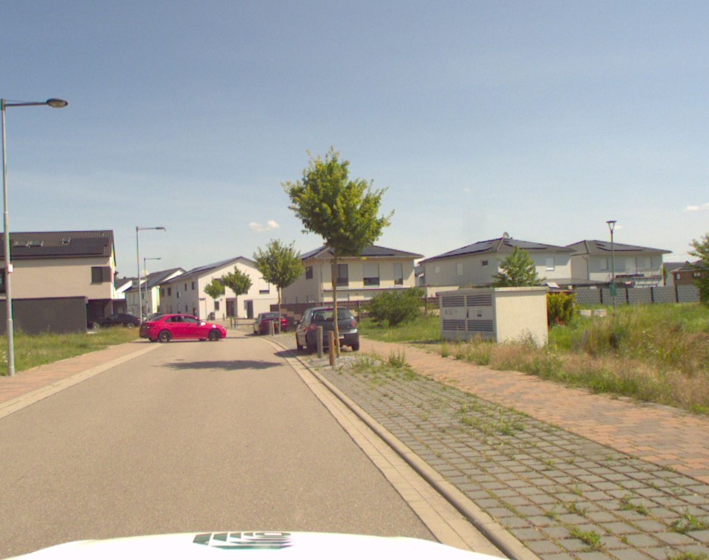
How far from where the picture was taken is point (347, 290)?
5654 cm

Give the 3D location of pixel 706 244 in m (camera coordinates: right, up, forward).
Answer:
(16.98, 1.68, 34.40)

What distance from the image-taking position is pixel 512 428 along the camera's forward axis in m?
7.10

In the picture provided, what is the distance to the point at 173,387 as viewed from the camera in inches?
438

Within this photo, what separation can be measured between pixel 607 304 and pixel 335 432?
44.4 m

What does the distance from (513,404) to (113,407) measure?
5836 mm

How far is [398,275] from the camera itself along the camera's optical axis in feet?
194

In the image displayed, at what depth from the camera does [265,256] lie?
35.0m

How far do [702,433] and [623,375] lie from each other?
2.93 metres

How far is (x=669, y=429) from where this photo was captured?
273 inches

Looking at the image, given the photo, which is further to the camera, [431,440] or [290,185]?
[290,185]

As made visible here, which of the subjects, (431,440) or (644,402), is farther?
(644,402)

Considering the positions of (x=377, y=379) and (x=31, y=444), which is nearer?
(x=31, y=444)

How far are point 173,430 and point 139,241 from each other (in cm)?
2842

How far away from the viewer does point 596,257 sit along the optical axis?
70.5 meters

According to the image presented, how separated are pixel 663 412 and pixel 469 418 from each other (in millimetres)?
2186

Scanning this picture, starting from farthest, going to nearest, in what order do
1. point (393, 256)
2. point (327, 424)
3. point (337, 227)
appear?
point (393, 256)
point (337, 227)
point (327, 424)

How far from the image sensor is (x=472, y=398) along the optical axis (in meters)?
9.15

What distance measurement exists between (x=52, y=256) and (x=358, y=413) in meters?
46.9

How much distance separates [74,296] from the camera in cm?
4540

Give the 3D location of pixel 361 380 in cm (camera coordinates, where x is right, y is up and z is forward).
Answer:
(3, -193, 1183)

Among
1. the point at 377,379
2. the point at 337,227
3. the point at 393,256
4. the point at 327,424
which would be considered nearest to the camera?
the point at 327,424

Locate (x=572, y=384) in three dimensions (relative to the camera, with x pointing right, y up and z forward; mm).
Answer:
(3247, -1624, 10179)
